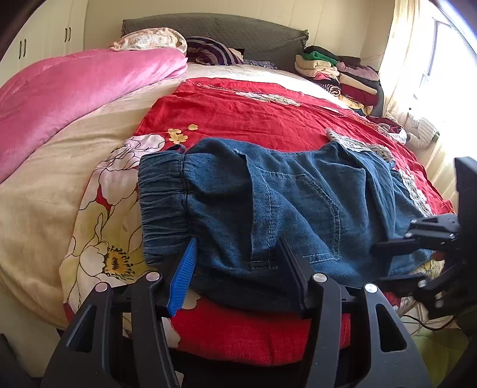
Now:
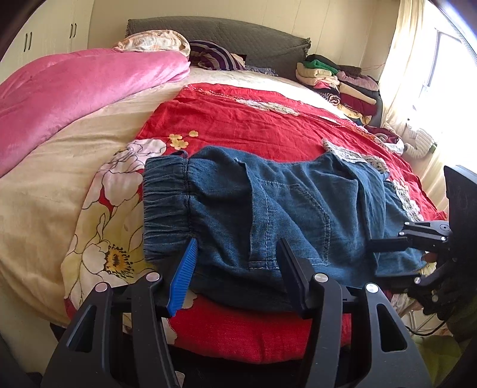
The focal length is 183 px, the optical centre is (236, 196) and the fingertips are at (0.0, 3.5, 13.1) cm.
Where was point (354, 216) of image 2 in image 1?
[364, 206]
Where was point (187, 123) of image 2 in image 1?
[186, 116]
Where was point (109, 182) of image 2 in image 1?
[106, 180]
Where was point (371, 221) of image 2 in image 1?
[382, 209]
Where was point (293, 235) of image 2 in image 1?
[299, 230]
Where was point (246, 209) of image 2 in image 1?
[247, 206]
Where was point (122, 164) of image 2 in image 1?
[119, 161]
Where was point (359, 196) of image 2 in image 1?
[368, 184]
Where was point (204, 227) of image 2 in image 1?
[204, 228]
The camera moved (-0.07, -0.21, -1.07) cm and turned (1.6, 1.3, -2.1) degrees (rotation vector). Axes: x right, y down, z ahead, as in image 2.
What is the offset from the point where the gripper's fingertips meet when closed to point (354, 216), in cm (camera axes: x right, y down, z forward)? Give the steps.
Same point in image 1: (364, 206)
Lens distortion: too large to triangulate
Estimated depth ≈ 19.1 cm
Right of the camera ≈ 14.5 cm
Down from the camera ≈ 2.5 cm
From the fingertips = (right, down, depth) − fingertips = (14.5, 2.5, 19.1) − (0.0, 3.5, 13.1) = (14.5, -1.0, 6.0) cm
If I closed now, would that point be between the fingertips? no
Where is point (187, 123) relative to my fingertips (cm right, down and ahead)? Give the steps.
Same point in image 1: (186, 116)
Lens distortion: small
With the camera's turn undone = (186, 116) rotated by (-1.6, -1.3, 2.1) degrees = (185, 120)
Parallax in y = 120 − 123 = -3 px, too small to triangulate
Estimated depth ≈ 30.0 cm
Right of the camera ≈ -8.9 cm
Down from the camera ≈ -13.1 cm
From the fingertips = (right, down, depth) − fingertips = (-8.9, -13.1, 30.0) − (0.0, 3.5, 13.1) = (-8.9, -16.6, 16.9) cm
If I closed now, would that point be between the fingertips? no
